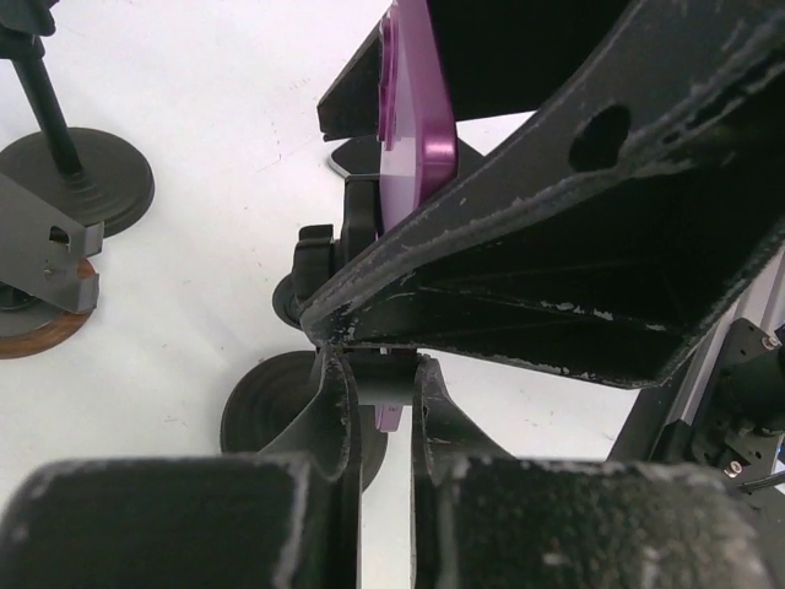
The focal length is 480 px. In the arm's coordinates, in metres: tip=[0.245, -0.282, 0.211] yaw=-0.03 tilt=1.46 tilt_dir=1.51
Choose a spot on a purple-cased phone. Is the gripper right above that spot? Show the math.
Purple-cased phone: at (418, 135)
Where the gripper would land: (390, 355)
Gap right in the picture ≈ -0.013 m (measured parallel to the ground, though from here the point appears right of the landing spot)
Gap up in the picture ≈ 0.009 m
Picture right, in the arm's axes = (cos(yaw), sin(yaw)) = (cos(-0.03), sin(-0.03)) = (1.000, -0.030)
Picture up, in the arm's axes = (-sin(yaw), cos(yaw)) = (0.030, 1.000)
Move = gap right × picture right + gap up × picture up = -0.013 × (1.000, -0.030) + 0.009 × (0.030, 1.000) = (-0.013, 0.009) m
Target = tip + move = (0.245, -0.282) + (-0.013, 0.009) = (0.232, -0.273) m
Length of the move = √((-0.013)² + 0.009²) = 0.016 m
Lined up (within 0.02 m)? 0.016 < 0.02, so yes
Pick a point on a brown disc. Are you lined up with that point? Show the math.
Brown disc: at (20, 346)
Where the gripper would land: (390, 355)
Gap right in the picture ≈ -0.197 m
Gap up in the picture ≈ 0.077 m
Picture right, in the arm's axes = (cos(yaw), sin(yaw)) = (cos(-0.03), sin(-0.03)) = (1.000, -0.030)
Picture up, in the arm's axes = (-sin(yaw), cos(yaw)) = (0.030, 1.000)
Move = gap right × picture right + gap up × picture up = -0.197 × (1.000, -0.030) + 0.077 × (0.030, 1.000) = (-0.195, 0.083) m
Target = tip + move = (0.245, -0.282) + (-0.195, 0.083) = (0.050, -0.199) m
Length of the move = √((-0.195)² + 0.083²) = 0.212 m
Lined up (within 0.02 m)? 0.212 ≥ 0.02, so no
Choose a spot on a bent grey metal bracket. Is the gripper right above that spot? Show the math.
Bent grey metal bracket: at (44, 244)
Where the gripper would land: (390, 355)
Gap right in the picture ≈ -0.185 m
Gap up in the picture ≈ 0.126 m
Picture right, in the arm's axes = (cos(yaw), sin(yaw)) = (cos(-0.03), sin(-0.03)) = (1.000, -0.030)
Picture up, in the arm's axes = (-sin(yaw), cos(yaw)) = (0.030, 1.000)
Move = gap right × picture right + gap up × picture up = -0.185 × (1.000, -0.030) + 0.126 × (0.030, 1.000) = (-0.181, 0.132) m
Target = tip + move = (0.245, -0.282) + (-0.181, 0.132) = (0.064, -0.150) m
Length of the move = √((-0.181)² + 0.132²) = 0.224 m
Lined up (within 0.02 m)? 0.224 ≥ 0.02, so no
